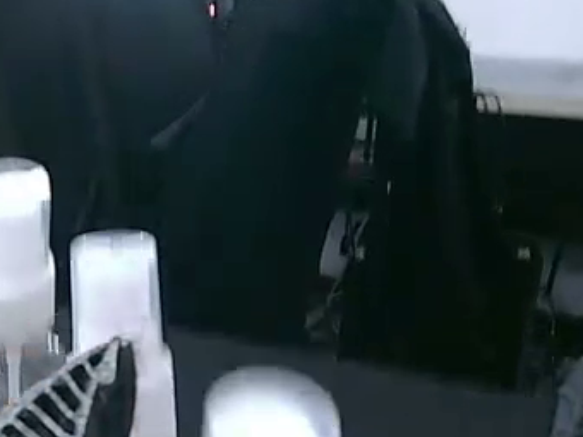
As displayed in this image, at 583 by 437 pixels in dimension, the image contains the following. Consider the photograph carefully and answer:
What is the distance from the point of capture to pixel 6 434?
97 millimetres

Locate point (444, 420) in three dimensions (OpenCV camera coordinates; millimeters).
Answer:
(67, 89, 350)

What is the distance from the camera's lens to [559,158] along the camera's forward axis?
1596 mm

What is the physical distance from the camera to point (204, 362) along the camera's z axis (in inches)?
14.91

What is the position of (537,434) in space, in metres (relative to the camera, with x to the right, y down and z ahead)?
(0.104, 0.092, 0.346)

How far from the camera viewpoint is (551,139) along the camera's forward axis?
1.587 meters

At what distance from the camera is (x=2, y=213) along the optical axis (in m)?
0.187

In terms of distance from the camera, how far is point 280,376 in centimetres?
37.4

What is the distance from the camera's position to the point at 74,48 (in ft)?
1.851

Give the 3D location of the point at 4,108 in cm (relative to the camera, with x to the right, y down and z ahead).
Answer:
(-20.8, -8.0, 54.9)

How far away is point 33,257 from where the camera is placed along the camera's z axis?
0.638 feet

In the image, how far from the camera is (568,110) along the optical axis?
1.525 metres
